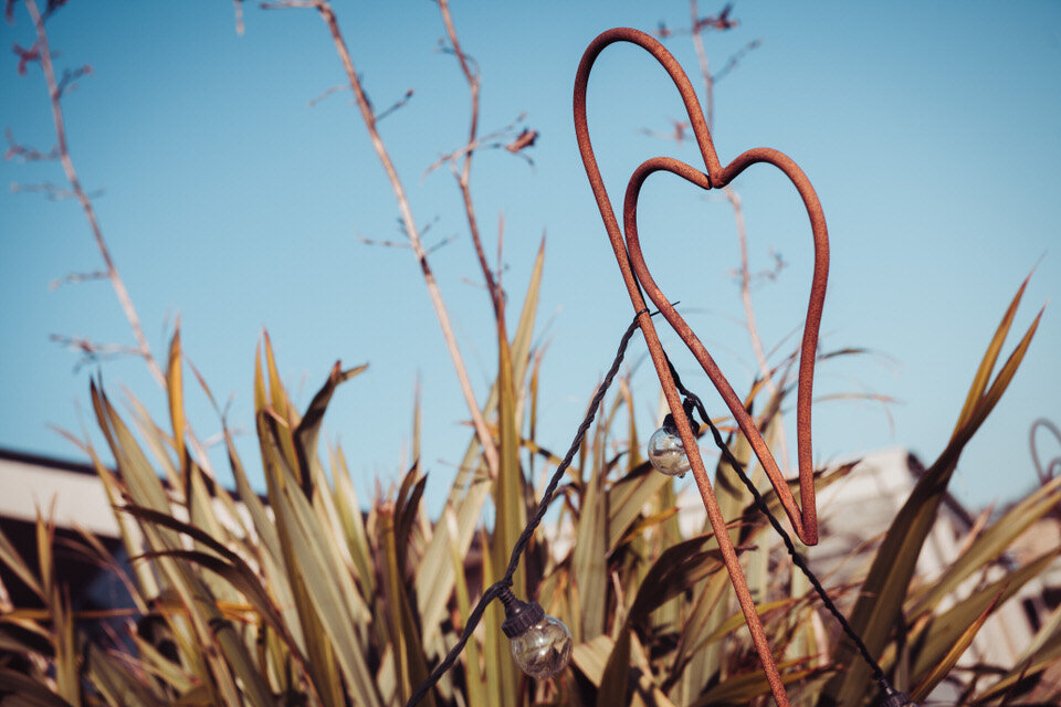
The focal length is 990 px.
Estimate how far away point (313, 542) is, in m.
1.129
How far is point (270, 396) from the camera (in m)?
1.225
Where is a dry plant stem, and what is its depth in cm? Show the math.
Pixel: (752, 310)
Edge pixels: (705, 75), (785, 466)
Size in pixels = √((785 - 705)² + (466 - 75)²) = 399 px
Real size ≈ 82.4 cm
Distance from the camera = focal length × real size / size in pixels = 990 × 82.4 / 399 = 204.5 cm
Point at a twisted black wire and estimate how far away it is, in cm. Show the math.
Pixel: (787, 539)
Edge pixels: (664, 354), (893, 695)
Size in pixels = √((893 - 664)² + (695 - 354)²) = 411 px
Real size ≈ 32.7 cm
Distance from the camera = focal length × real size / size in pixels = 990 × 32.7 / 411 = 78.8 cm
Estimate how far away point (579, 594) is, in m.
1.090
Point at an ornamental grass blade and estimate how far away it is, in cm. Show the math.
Pixel: (469, 484)
Edge pixels: (426, 640), (542, 242)
Size in pixels = √((542 - 426)² + (640 - 242)²) = 415 px
Real size ≈ 52.7 cm
Distance from the camera = focal length × real size / size in pixels = 990 × 52.7 / 415 = 125.7 cm
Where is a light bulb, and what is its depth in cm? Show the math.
Pixel: (536, 637)
Edge pixels: (504, 592), (558, 672)
Size in pixels = √((558 - 504)² + (672 - 592)²) = 97 px
Real size ≈ 7.2 cm
Distance from the camera = focal length × real size / size in pixels = 990 × 7.2 / 97 = 73.5 cm
